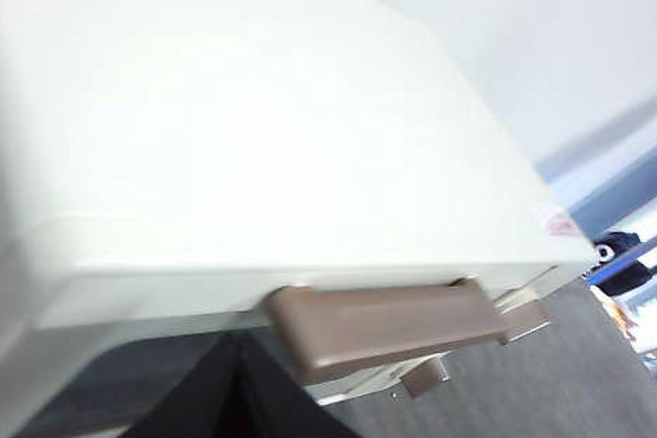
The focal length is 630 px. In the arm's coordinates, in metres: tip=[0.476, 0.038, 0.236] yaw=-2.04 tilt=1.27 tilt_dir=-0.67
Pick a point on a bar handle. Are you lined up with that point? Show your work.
Bar handle: at (386, 327)
Where the gripper would land if lowered vertically: (213, 403)
Offset right in the picture ~ 0.073 m
Offset up in the picture ~ 0.063 m
Picture right, in the arm's axes = (cos(yaw), sin(yaw)) = (cos(-2.04), sin(-2.04)) = (-0.452, -0.892)
Picture up, in the arm's axes = (-sin(yaw), cos(yaw)) = (0.892, -0.452)
Move = offset right * picture right + offset up * picture up = 0.073 * (-0.452, -0.892) + 0.063 * (0.892, -0.452) = (0.023, -0.094) m
Target = tip + move = (0.476, 0.038) + (0.023, -0.094) = (0.499, -0.056) m
Distance to move = sqrt(0.023**2 + (-0.094)**2) = 0.097 m
Lined up (within 0.02 m)? 0.097 >= 0.02, so no
